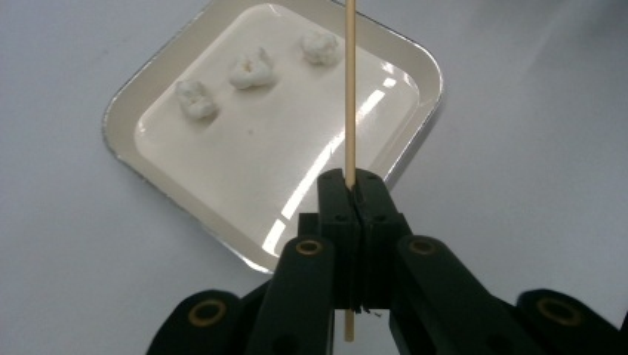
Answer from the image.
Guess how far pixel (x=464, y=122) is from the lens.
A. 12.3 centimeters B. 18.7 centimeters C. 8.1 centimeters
B
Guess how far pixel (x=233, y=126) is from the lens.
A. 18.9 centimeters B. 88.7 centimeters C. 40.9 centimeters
A
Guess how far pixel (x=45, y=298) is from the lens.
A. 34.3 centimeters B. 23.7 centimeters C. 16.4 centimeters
C
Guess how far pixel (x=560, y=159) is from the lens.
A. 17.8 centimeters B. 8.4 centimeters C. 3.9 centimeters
A
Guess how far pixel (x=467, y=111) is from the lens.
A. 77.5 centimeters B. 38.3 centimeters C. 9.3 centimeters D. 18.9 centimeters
D
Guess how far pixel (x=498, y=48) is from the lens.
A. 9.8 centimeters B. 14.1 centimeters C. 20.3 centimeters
C
